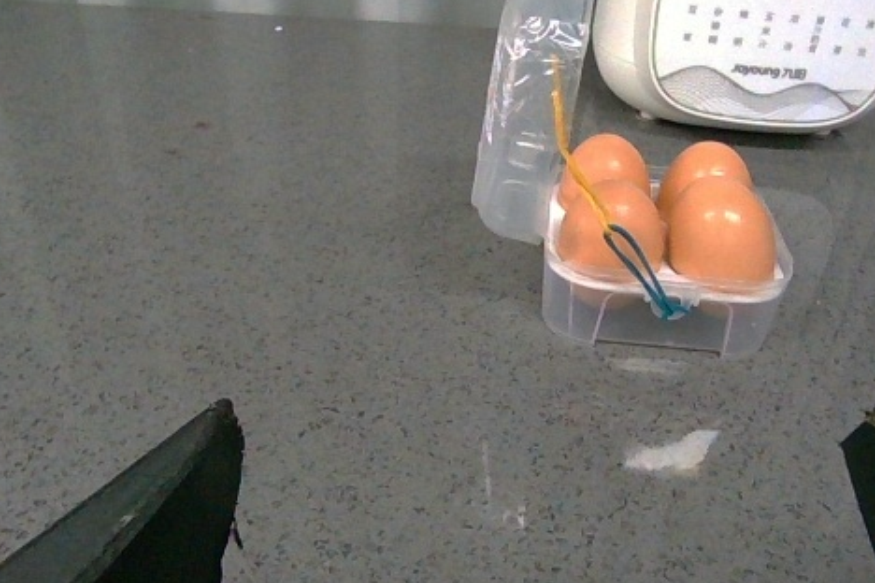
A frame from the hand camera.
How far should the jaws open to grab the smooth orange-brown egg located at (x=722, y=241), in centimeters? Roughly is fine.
4cm
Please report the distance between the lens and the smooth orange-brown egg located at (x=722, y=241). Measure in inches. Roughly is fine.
11in
